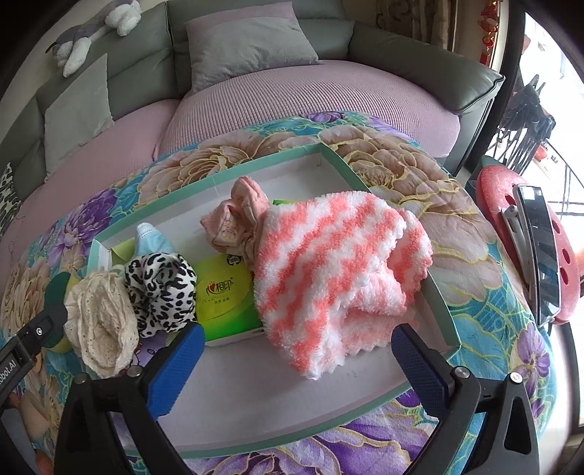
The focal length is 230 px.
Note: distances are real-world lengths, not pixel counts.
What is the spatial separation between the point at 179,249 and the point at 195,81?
23.92 inches

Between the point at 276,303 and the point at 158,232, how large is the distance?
0.431 feet

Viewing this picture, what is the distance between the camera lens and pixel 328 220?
12.9 centimetres

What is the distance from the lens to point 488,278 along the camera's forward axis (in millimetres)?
141

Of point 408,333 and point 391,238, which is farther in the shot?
point 391,238

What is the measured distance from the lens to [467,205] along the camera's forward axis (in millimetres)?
193

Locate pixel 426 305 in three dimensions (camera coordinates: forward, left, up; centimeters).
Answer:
(14.1, -9.5, -3.4)

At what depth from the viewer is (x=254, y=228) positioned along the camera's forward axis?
12.7 cm

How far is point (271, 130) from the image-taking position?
29.2cm

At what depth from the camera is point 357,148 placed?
24.8cm

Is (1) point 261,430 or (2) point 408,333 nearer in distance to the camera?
(2) point 408,333

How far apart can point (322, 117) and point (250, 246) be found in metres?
0.289

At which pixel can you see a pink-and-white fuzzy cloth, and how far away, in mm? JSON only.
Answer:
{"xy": [328, 277], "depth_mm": 115}

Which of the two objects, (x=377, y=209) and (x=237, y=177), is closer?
(x=377, y=209)

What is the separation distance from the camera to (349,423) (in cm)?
12.2

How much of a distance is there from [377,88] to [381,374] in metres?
0.569

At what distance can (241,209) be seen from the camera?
0.130 metres

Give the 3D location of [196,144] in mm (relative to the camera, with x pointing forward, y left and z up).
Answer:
(301, 159, 182)
